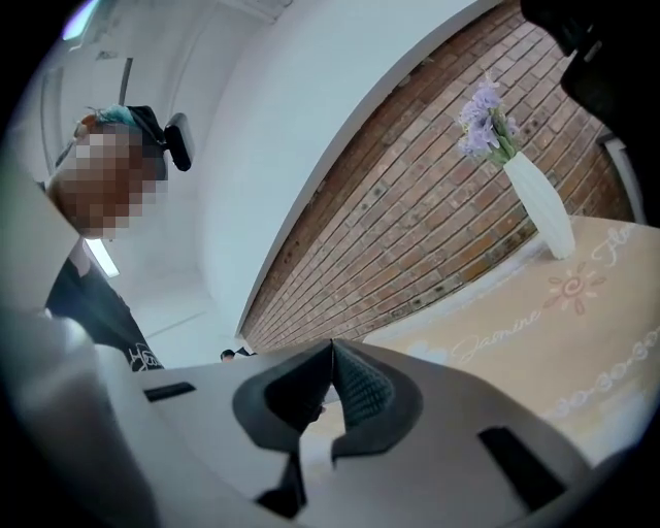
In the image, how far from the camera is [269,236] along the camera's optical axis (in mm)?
878

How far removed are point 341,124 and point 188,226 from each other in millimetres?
2771

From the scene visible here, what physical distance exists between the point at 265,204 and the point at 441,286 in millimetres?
965

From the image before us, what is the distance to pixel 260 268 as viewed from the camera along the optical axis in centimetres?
104.4

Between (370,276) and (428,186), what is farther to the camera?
(370,276)

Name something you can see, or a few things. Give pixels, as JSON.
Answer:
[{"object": "white vase", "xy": [540, 206]}]

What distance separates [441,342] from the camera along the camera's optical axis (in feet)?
0.934

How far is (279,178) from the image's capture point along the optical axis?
70.7 centimetres

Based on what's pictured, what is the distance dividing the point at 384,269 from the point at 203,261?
2.792 m

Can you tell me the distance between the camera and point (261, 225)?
0.898 metres

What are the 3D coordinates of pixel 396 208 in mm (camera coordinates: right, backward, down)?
(258, -578, -218)

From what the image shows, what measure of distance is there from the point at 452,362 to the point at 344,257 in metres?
0.625

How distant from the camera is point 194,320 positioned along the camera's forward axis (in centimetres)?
220.3

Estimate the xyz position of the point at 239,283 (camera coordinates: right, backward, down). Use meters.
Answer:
(-0.884, -1.365, 0.189)

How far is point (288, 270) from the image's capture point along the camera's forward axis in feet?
3.587

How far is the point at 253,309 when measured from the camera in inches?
68.41

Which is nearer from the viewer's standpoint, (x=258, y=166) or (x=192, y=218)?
(x=258, y=166)

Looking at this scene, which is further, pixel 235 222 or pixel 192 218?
pixel 192 218
